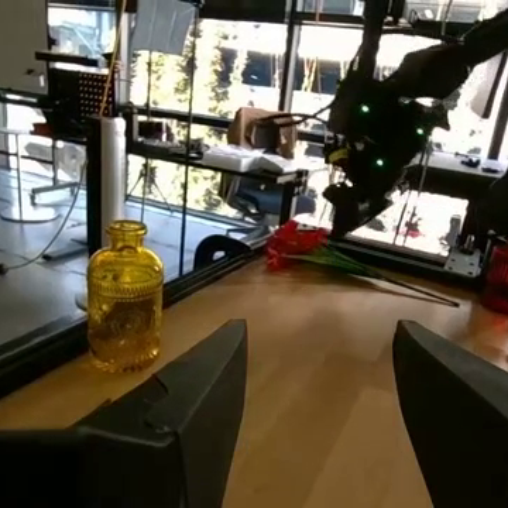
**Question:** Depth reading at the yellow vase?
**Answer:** 0.373 meters

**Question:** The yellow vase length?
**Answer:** 0.128 meters

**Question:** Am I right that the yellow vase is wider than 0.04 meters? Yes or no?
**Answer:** yes

